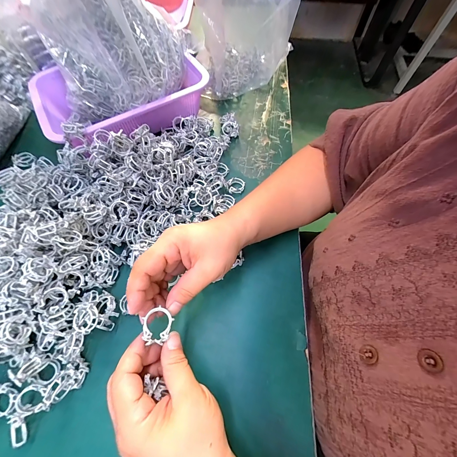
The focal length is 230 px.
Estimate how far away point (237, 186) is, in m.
0.353
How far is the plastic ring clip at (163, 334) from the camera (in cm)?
20.6
